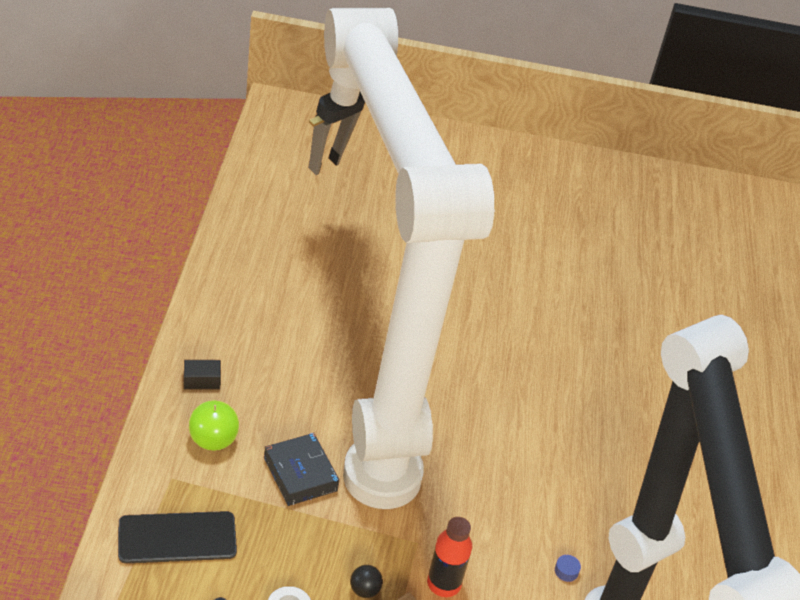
In camera coordinates, the block at (202,374) has a depth of 1.95 m.
In camera coordinates, the ball at (366,581) has a depth of 1.72 m.
From the camera's viewpoint, the farther of the phone at (176,537) and the spot at pixel (737,343) is the phone at (176,537).
The distance from the camera to the cap at (567,568) is 1.81 m.
The photo places the spot at pixel (406,206) at a depth of 1.49 m.
The estimated depth of the spot at pixel (3,15) from the camera is 3.71 m.
As the crow flies, the spot at pixel (636,395) to the phone at (176,537) is 0.75 m.
The distance from the camera to the spot at pixel (288,174) is 2.35 m.
